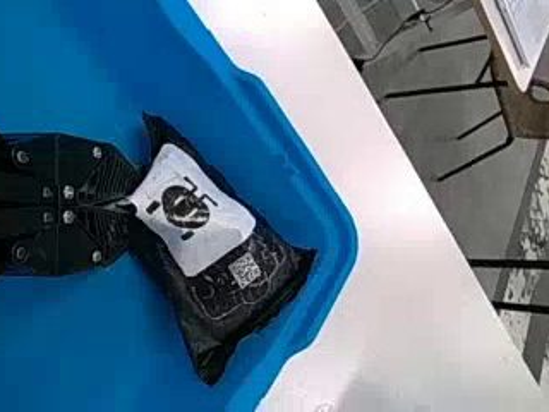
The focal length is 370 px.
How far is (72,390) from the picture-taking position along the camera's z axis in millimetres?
180

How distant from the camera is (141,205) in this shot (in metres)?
0.178

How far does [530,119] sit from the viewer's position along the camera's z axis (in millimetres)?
1634

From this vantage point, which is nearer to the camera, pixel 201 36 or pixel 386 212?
pixel 201 36

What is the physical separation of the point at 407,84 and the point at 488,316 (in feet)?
5.319

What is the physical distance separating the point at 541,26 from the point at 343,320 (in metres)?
1.004

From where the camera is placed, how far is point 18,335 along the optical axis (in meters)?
0.168

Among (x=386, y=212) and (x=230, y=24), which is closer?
(x=230, y=24)

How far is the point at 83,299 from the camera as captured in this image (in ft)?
0.617

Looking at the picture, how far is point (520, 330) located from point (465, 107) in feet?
4.821

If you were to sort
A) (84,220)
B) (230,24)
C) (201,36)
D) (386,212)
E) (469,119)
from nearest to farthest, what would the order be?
(84,220) → (201,36) → (230,24) → (386,212) → (469,119)

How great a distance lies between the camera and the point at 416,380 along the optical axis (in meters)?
0.375

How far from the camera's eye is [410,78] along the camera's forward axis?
1904 millimetres

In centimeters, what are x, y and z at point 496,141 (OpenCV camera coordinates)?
(146.6, -42.6, 249.6)

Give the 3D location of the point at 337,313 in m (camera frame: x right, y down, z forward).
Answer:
(0.052, 0.090, 0.313)

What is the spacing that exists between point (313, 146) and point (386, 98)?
5.157 ft

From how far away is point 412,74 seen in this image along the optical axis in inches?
75.36

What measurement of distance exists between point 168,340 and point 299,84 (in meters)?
0.220

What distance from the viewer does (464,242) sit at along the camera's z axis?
6.799ft

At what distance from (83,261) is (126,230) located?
1.37 inches

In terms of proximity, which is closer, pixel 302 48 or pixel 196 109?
pixel 196 109

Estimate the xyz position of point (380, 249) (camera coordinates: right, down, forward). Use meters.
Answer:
(0.100, 0.042, 0.358)

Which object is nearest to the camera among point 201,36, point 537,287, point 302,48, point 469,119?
point 201,36
